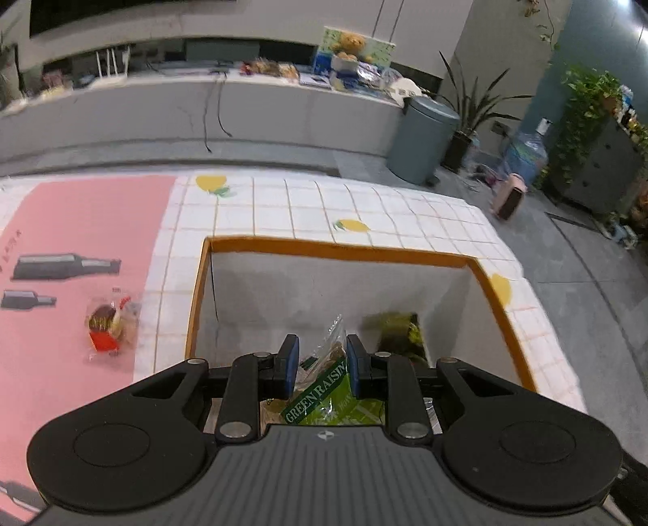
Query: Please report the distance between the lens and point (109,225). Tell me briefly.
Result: Along the camera's viewing axis, point (109,225) is 297 mm out.
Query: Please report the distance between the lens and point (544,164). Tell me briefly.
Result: Along the camera's viewing axis, point (544,164) is 1554 mm out.
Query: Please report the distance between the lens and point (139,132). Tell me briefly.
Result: Along the camera's viewing axis, point (139,132) is 1094 mm out.
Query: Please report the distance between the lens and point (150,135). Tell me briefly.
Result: Along the camera's viewing axis, point (150,135) is 1122 mm out.
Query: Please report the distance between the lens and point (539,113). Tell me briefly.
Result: Along the camera's viewing axis, point (539,113) is 1513 mm out.
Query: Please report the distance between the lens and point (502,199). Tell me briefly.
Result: Along the camera's viewing axis, point (502,199) is 1296 mm out.
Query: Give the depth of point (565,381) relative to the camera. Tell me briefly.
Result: Seen from the camera, point (565,381) lies at a depth of 294 mm.
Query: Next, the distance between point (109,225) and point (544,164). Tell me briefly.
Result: A straight line from point (109,225) to point (544,164) would be 2243 mm long.
